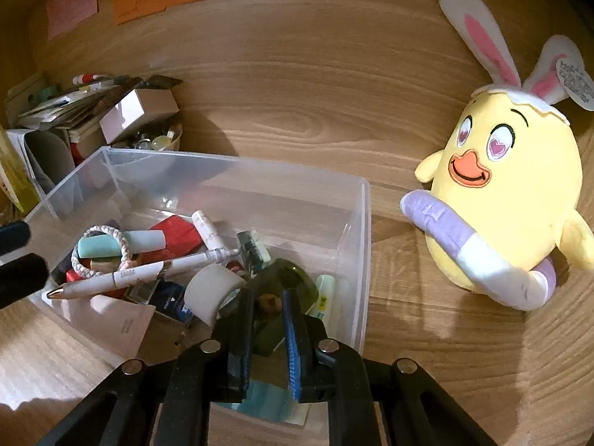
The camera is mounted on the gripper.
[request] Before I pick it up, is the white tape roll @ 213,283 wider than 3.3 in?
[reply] no
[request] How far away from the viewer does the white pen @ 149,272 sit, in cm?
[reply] Somewhere near 15.4 cm.
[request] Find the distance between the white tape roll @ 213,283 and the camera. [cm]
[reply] Looks like 15.1 cm.
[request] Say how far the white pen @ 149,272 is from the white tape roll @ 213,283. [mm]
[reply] It comes to 45 mm.
